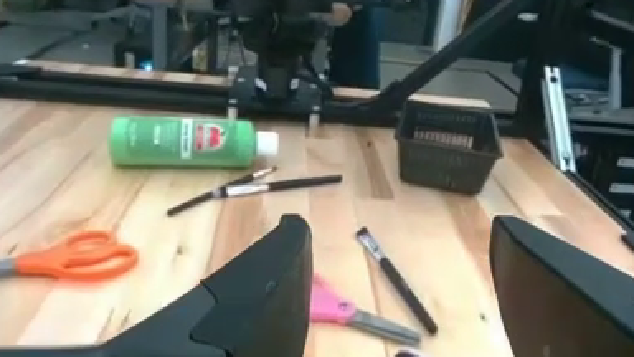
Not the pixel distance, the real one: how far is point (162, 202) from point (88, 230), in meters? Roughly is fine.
Best guess: 0.07 m.

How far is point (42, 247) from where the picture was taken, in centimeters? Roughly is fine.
Somewhere near 42 cm.

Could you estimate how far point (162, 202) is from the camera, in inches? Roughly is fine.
Its depth is about 19 in.

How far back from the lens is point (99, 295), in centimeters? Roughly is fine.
It's about 37 cm away.

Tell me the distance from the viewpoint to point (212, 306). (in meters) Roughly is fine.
0.07 m or so.

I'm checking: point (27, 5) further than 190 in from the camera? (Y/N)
N

